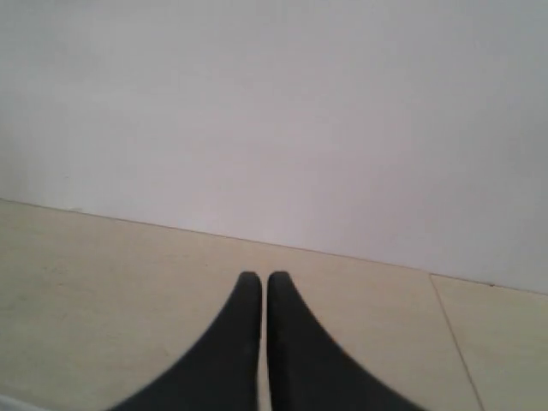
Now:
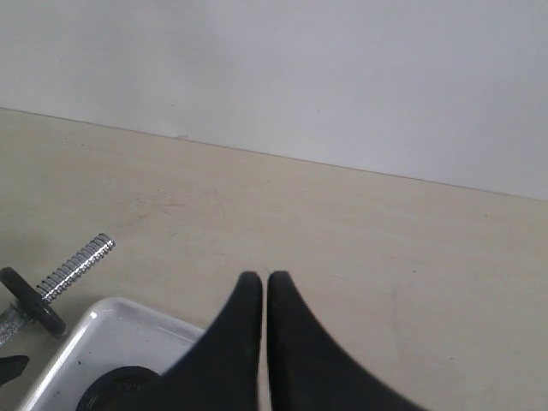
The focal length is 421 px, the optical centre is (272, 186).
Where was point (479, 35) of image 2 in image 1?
[357, 127]
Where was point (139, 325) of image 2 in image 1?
out of view
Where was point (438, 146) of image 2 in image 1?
[330, 221]
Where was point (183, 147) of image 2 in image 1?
[78, 221]
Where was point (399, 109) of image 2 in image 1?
[294, 186]
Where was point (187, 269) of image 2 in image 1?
[72, 357]
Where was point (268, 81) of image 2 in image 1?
[170, 157]
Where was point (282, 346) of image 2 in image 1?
on the gripper
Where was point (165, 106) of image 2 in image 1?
[59, 178]
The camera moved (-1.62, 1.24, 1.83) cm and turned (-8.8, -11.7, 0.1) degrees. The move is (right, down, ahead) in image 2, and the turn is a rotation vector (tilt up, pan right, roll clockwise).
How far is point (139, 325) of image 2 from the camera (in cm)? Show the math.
Match in image 1: out of view, so can't triangulate
Depth by eye ≈ 47.5 cm
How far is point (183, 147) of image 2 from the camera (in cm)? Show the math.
Match in image 1: (78, 221)
Lens distortion: small
Corrected for the turn = (78, 221) rotated by (8.8, 11.7, -0.1) degrees = (175, 156)
Disparity in y = 156 - 147 = 9 px, too small to triangulate
Depth by eye ≈ 69.5 cm
